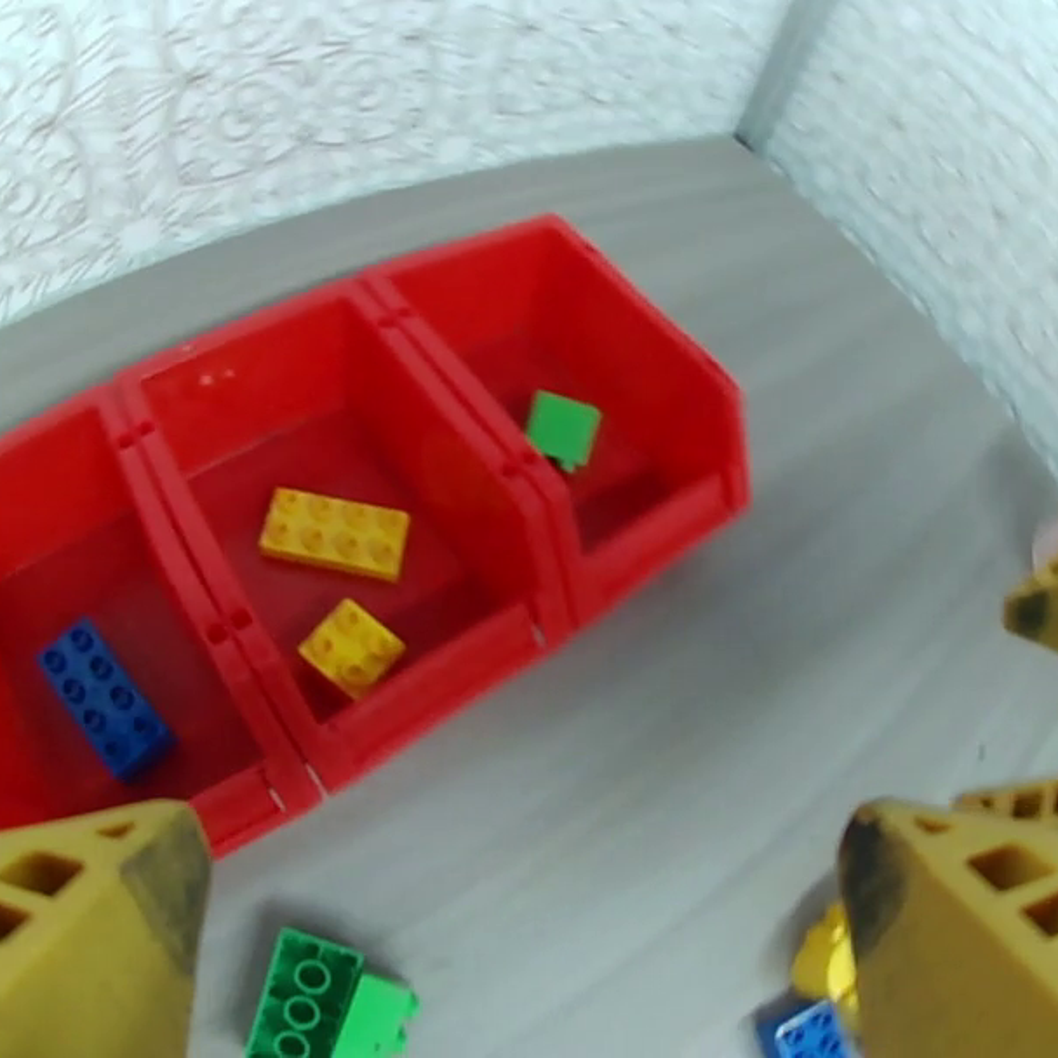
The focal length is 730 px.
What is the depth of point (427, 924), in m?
0.25
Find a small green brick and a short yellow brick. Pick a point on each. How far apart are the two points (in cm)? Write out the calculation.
Small green brick: pixel (564, 430), depth ≈ 35.8 cm
Short yellow brick: pixel (354, 646), depth ≈ 28.6 cm
Offset across the image ≈ 13.0 cm
Depth offset = 35.8 - 28.6 = 7.2 cm
Total distance = √(offset across the image² + depth offset²) = √(13.0² + 7.2²) = 14.9 cm
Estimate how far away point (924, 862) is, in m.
0.07
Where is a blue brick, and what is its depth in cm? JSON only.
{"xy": [107, 698], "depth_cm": 25.3}
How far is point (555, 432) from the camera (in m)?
0.36
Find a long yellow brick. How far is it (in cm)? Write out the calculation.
Position in the image: (336, 531)
Edge pixels: (266, 519), (404, 548)
Size in the image = √((404 - 266)² + (548 - 519)²) = 141 px
Real size ≈ 6.4 cm
Depth = focal length · real size / size in the image = 730 · 6.4 / 141 = 33.1 cm
